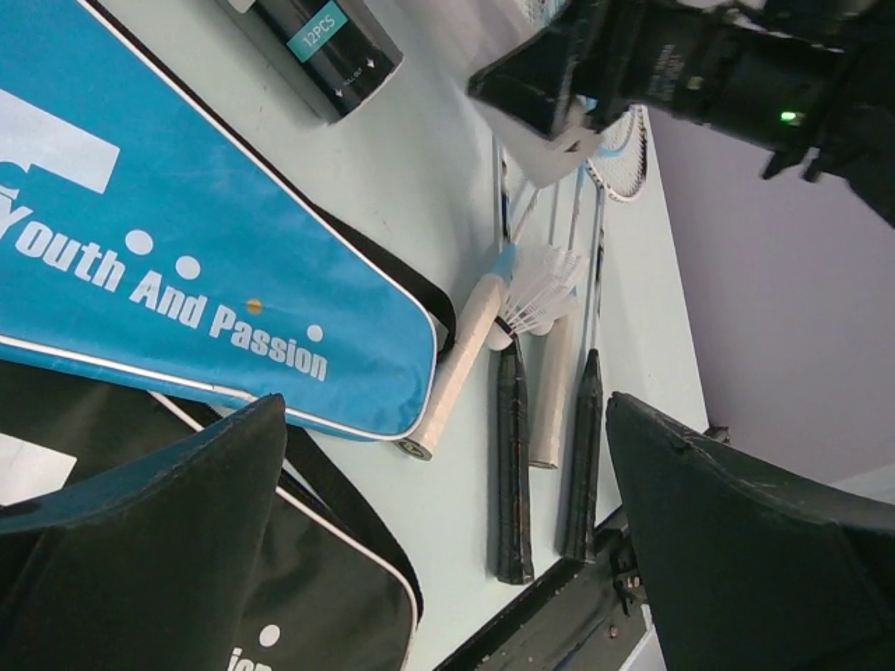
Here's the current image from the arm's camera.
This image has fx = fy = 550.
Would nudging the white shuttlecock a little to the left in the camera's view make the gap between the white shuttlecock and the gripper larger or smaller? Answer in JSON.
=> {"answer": "smaller"}
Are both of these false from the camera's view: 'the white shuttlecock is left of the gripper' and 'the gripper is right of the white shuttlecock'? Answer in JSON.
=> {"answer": "yes"}
